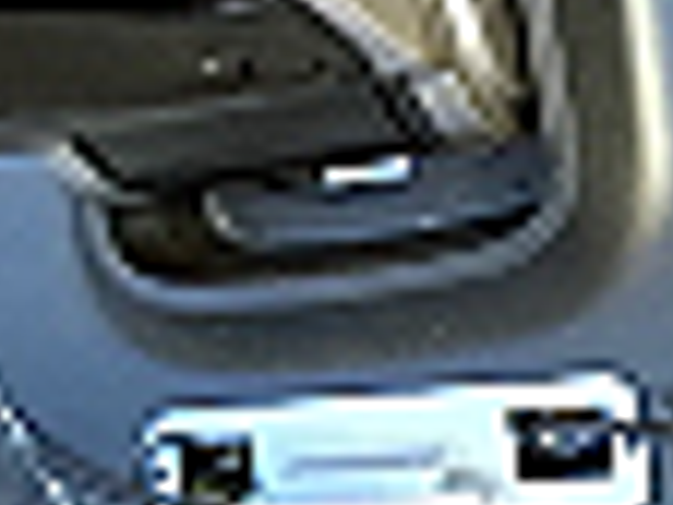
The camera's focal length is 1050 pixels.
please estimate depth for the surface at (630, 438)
15.4 inches
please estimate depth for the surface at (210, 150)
15.5 inches
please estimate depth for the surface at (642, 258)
15.0 inches
